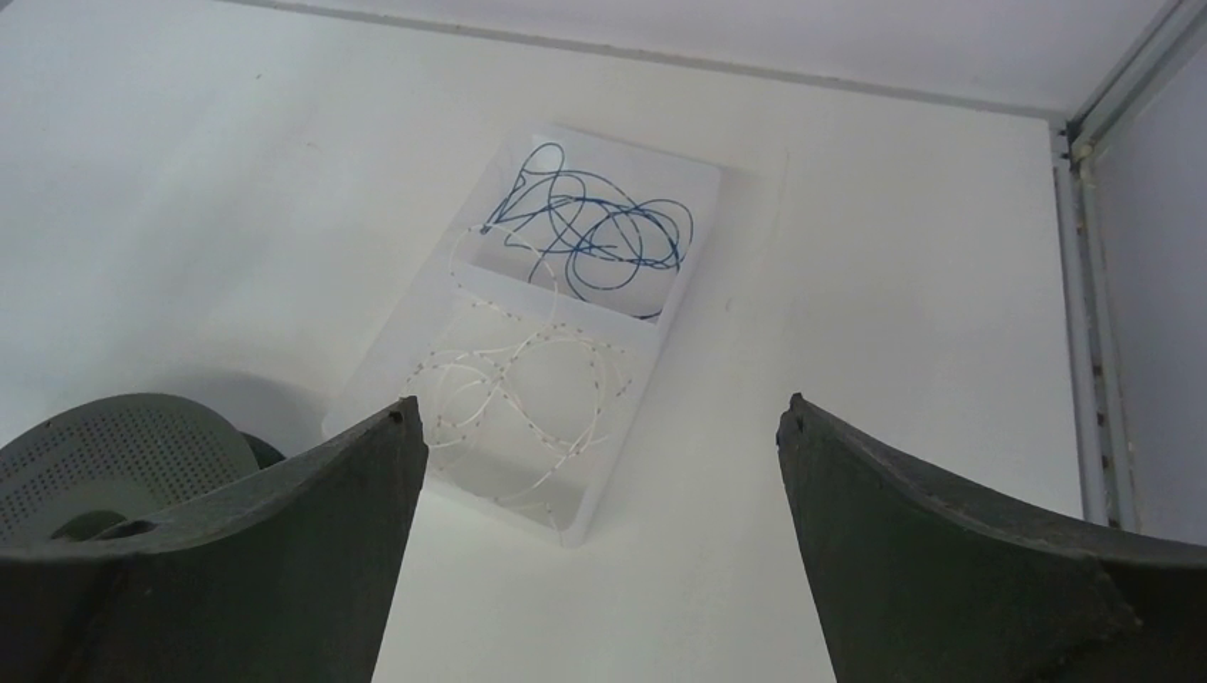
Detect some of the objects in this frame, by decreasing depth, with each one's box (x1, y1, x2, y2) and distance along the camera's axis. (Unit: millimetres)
1. blue string: [481, 142, 695, 302], 513 mm
2. white beaded string: [404, 223, 632, 534], 452 mm
3. white plastic tray: [323, 125, 720, 546], 445 mm
4. dark mesh speaker: [0, 394, 259, 545], 360 mm

